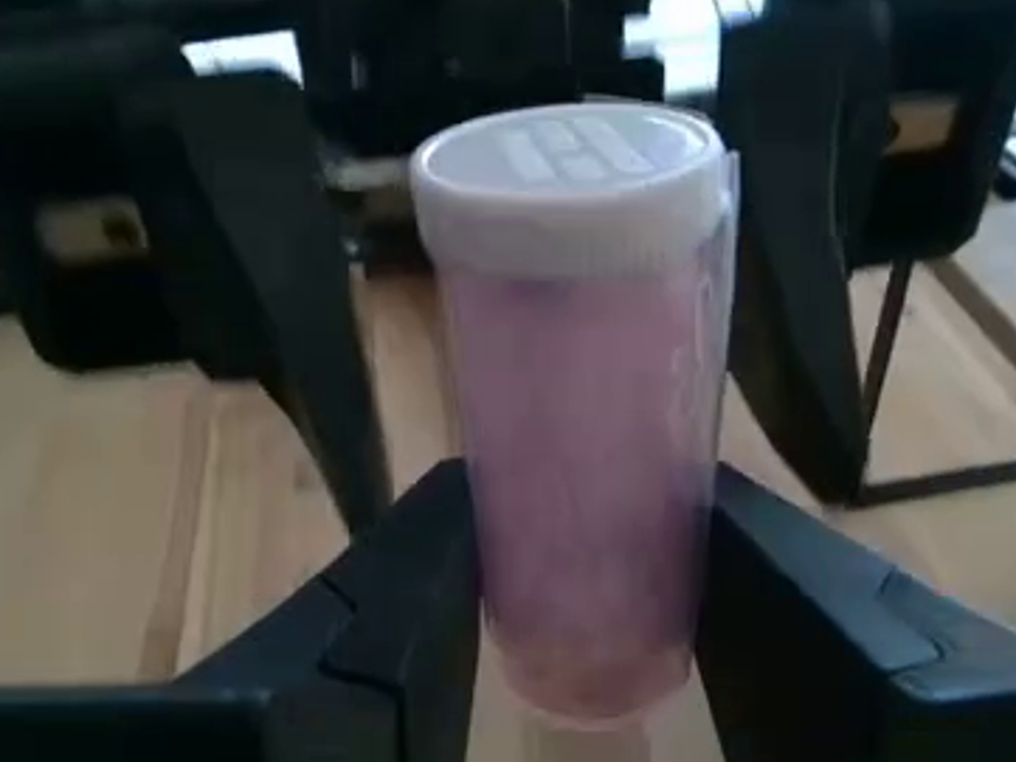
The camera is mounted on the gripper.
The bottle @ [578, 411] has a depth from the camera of 80 mm.
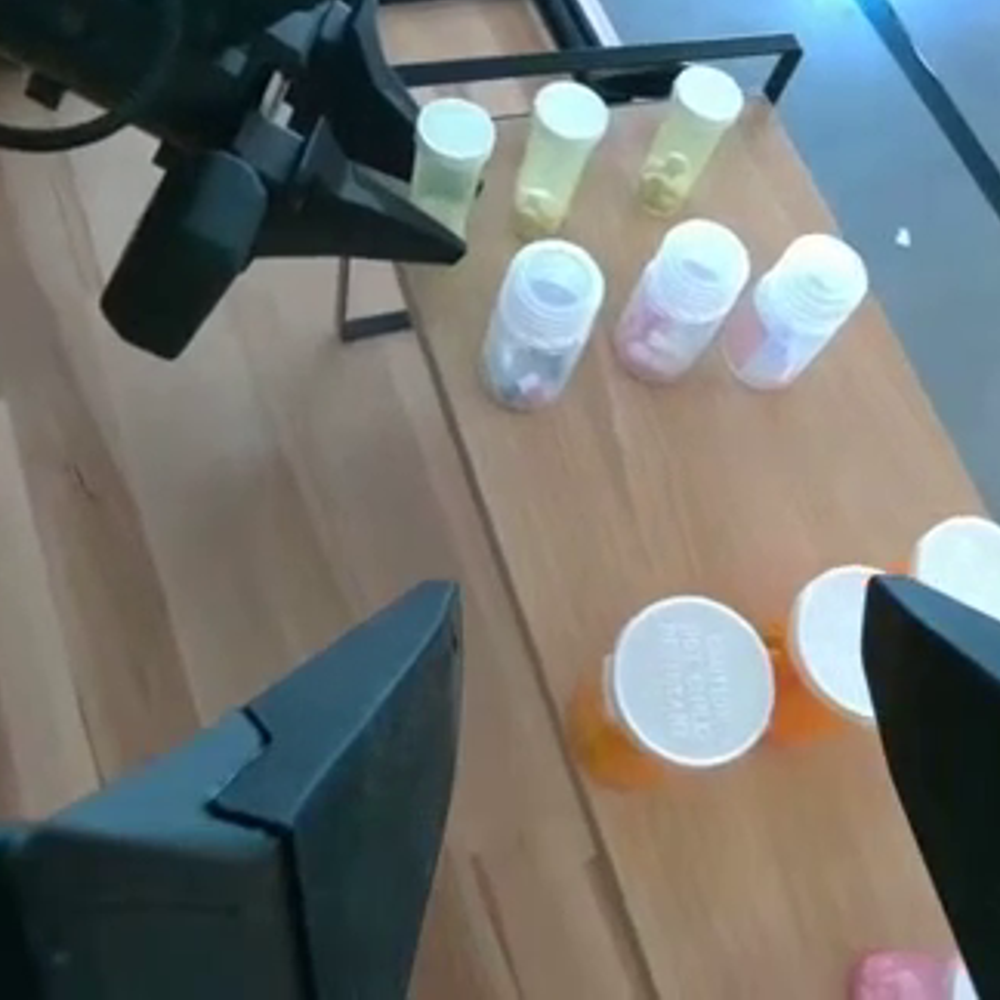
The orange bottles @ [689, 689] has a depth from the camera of 267 mm.
